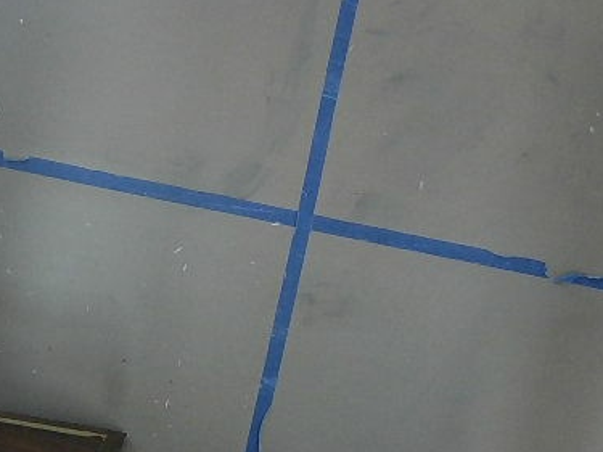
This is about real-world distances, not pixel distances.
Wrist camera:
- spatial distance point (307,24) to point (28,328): 10.0 inches
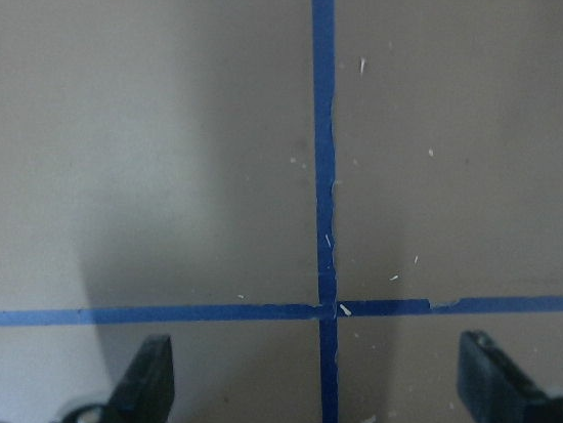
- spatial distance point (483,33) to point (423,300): 5.3 inches
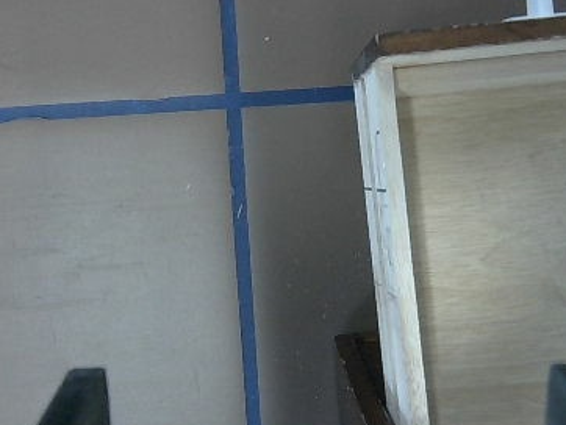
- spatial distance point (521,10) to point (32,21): 12.4 inches
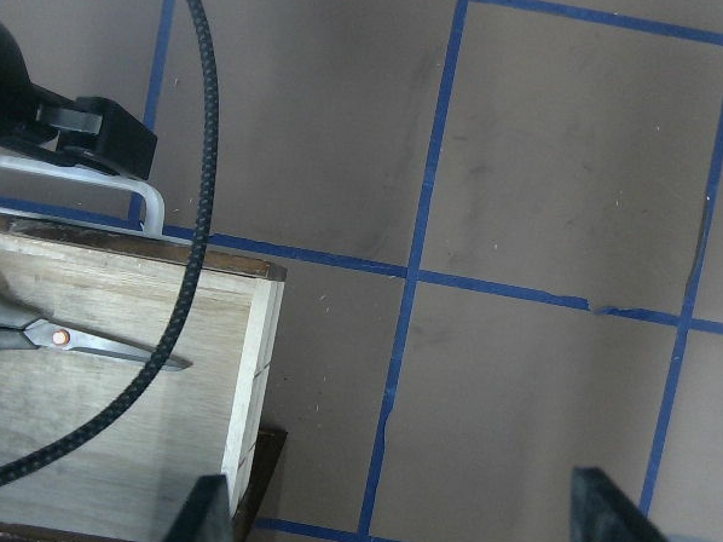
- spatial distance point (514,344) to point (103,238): 13.2 inches
